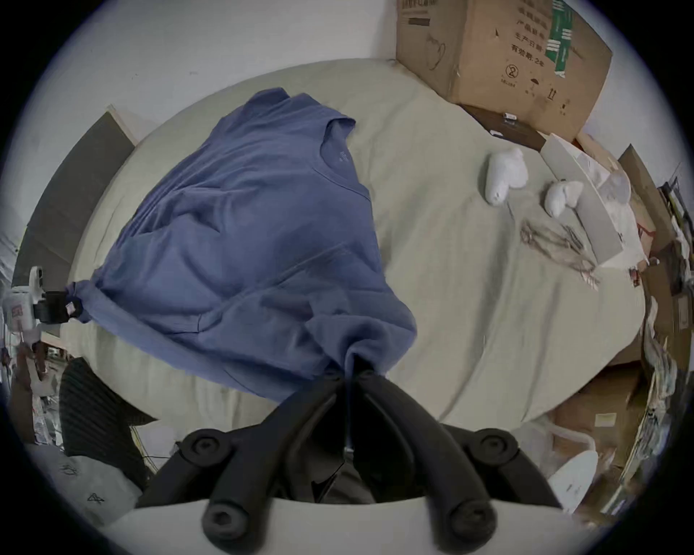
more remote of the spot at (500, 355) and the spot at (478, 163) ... spot at (478, 163)
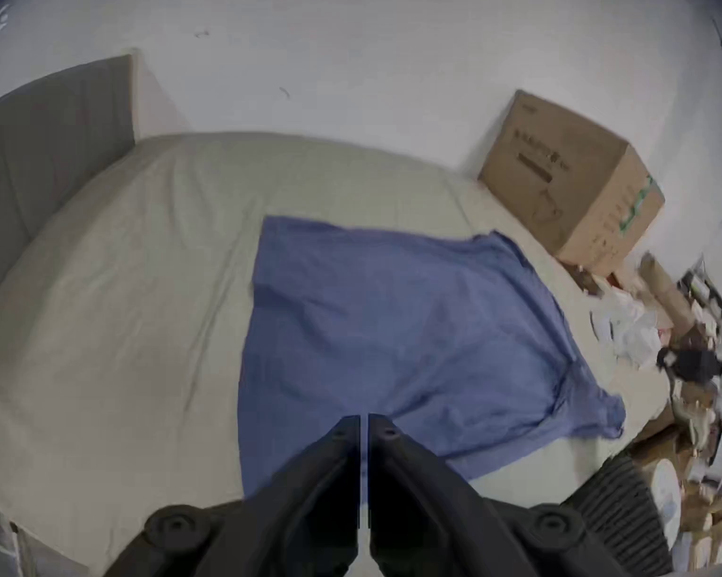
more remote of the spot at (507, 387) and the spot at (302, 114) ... spot at (302, 114)
